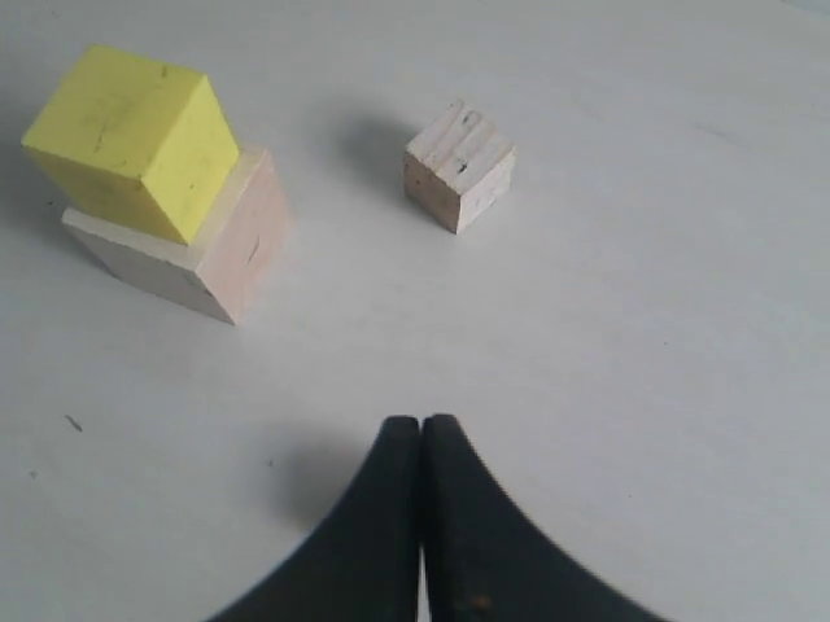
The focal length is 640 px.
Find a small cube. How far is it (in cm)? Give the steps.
Position in the image: (459, 161)
Opposite edges: (420, 202), (497, 130)
Size in the image = √((497 - 420)² + (202 - 130)²) = 105 px
Physical size ≈ 6.6 cm
Distance from the camera = focal length × physical size / size in the image = 640 × 6.6 / 105 = 40.2 cm
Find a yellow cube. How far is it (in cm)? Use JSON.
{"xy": [134, 136], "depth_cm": 27.5}
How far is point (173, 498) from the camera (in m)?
0.350
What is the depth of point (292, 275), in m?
0.402
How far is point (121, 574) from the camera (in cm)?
33.5
